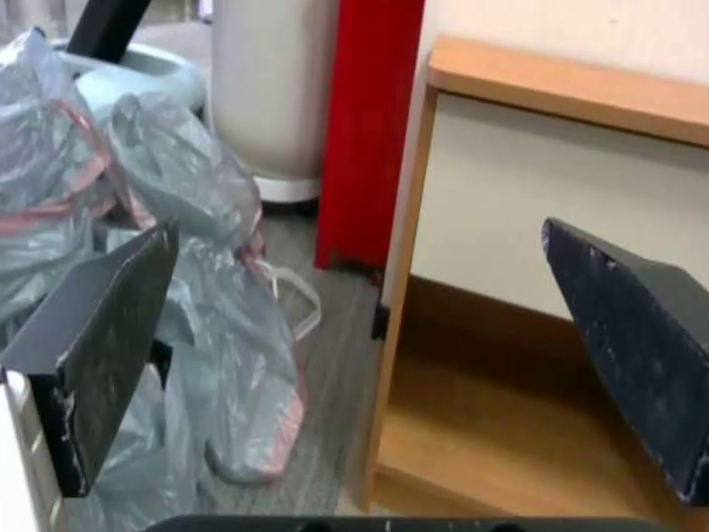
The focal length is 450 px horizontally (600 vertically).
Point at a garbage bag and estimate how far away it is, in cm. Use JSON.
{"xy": [182, 174], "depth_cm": 82.7}
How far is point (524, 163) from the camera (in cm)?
40.1
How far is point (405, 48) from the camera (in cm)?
87.4
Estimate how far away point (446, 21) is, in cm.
69.6
